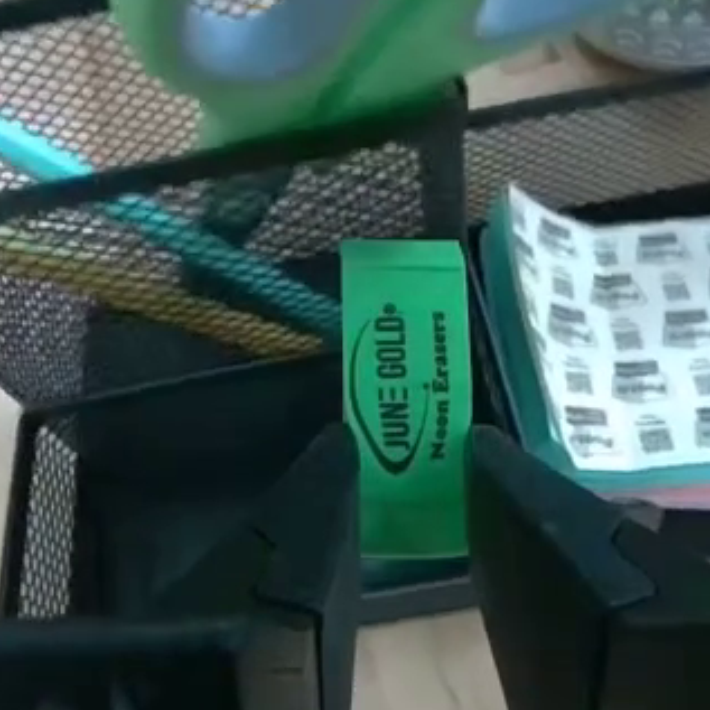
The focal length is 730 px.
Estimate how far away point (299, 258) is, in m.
0.138
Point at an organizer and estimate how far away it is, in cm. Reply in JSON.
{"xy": [72, 269], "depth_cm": 12.7}
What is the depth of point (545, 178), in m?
0.197
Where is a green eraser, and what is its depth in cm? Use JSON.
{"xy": [404, 408], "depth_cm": 10.5}
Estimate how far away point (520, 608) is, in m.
0.081
